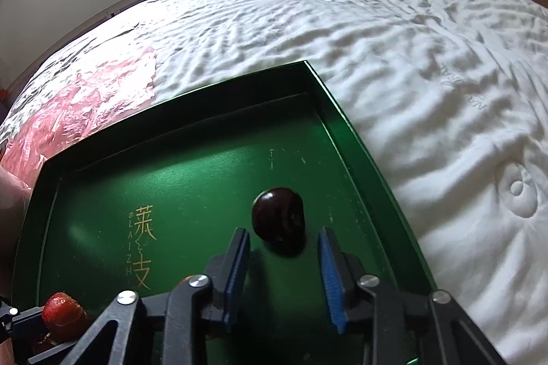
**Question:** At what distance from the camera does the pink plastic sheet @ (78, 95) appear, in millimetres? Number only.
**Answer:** 279

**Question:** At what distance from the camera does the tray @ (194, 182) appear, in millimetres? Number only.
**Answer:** 167

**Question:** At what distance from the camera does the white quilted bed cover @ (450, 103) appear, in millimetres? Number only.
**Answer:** 168

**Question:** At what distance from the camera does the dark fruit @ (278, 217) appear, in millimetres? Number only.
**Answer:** 119

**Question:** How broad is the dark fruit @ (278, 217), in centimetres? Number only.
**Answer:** 2.8

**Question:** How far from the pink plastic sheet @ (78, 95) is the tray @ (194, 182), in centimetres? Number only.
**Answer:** 31.9

